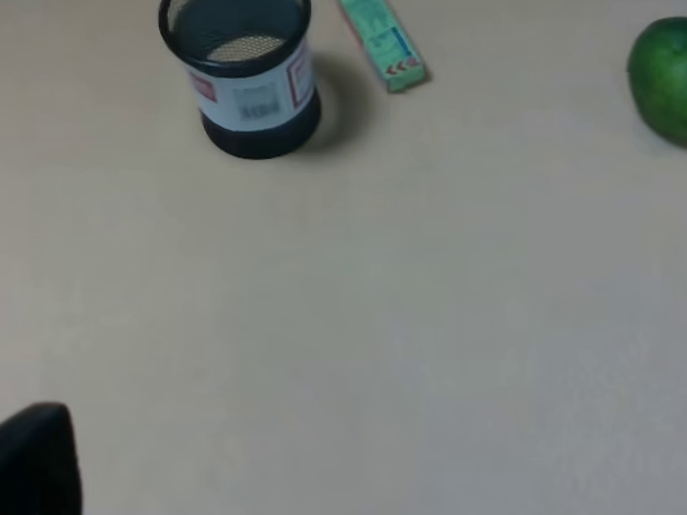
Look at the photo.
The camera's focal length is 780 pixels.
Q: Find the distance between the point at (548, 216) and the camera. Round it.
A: approx. 20in
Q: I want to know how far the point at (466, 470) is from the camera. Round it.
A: approx. 17in
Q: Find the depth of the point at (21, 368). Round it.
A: approx. 19in
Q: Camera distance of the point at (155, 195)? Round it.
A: approx. 21in
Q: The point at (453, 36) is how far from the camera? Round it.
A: approx. 22in
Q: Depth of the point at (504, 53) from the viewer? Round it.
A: approx. 22in
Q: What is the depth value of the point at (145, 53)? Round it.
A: approx. 23in
